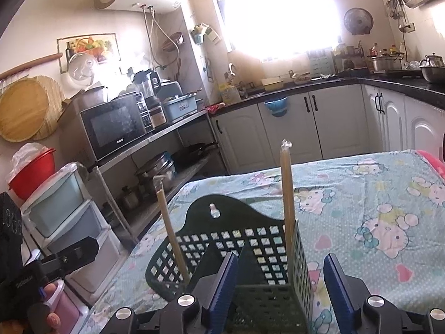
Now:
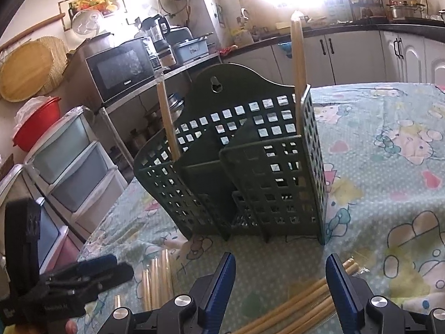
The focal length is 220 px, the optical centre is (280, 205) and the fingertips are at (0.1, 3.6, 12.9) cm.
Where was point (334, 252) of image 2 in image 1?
out of view
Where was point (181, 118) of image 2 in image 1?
[183, 231]
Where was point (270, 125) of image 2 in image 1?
[264, 247]
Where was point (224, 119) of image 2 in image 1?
[223, 238]
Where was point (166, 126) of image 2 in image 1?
[169, 234]
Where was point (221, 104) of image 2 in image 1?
[220, 227]
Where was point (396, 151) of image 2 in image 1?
[375, 244]
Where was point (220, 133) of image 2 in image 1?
[220, 248]
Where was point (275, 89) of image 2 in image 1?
[267, 221]
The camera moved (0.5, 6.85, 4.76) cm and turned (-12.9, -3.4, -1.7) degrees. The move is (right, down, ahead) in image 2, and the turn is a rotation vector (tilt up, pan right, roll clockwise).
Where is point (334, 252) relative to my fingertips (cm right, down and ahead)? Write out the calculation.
Match in image 1: out of view, so can't triangulate
Depth by eye ≈ 18.6 cm
Right of the camera ≈ 4.7 cm
Down from the camera ≈ 4.2 cm
Offset = (right, down, depth) - fingertips = (4.7, 4.2, 18.6) - (0.1, 3.6, 12.9) = (4.6, 0.6, 5.7) cm
Between the fingers? no
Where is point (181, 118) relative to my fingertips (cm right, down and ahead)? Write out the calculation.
Match in image 1: (183, 231)
Lens distortion: too large to triangulate
Depth by eye ≈ 21.6 cm
Right of the camera ≈ -11.2 cm
Down from the camera ≈ -9.7 cm
Offset = (right, down, depth) - fingertips = (-11.2, -9.7, 21.6) - (0.1, 3.6, 12.9) = (-11.3, -13.3, 8.7) cm
Between the fingers? no
